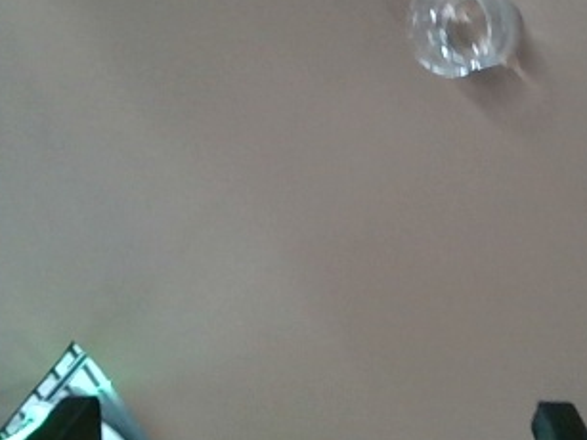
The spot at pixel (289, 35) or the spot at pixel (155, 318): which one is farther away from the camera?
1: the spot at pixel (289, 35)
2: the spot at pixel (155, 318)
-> 2
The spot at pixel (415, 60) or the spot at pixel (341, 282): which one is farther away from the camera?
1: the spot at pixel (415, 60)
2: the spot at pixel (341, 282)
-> 2
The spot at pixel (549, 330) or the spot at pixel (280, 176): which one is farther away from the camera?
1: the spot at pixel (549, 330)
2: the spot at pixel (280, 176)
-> 2
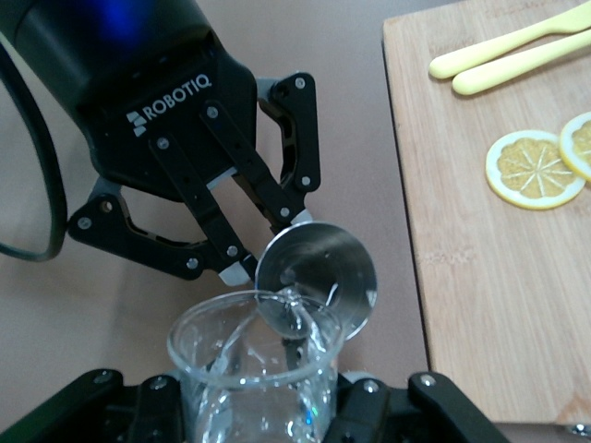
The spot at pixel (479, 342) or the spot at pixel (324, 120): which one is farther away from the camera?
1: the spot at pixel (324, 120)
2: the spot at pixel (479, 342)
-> 1
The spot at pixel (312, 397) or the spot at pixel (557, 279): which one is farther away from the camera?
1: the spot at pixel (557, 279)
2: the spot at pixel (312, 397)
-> 1
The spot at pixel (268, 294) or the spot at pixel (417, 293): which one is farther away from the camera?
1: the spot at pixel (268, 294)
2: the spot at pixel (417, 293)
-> 2
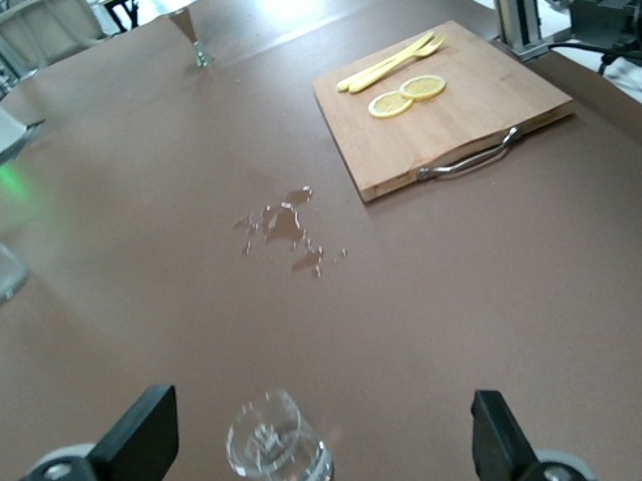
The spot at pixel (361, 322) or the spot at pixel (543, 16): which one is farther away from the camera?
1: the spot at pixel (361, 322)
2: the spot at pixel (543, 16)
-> 2
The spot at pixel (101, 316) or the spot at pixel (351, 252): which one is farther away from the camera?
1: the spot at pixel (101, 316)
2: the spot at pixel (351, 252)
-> 1
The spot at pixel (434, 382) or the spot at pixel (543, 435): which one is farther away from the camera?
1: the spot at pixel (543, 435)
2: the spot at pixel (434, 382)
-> 2
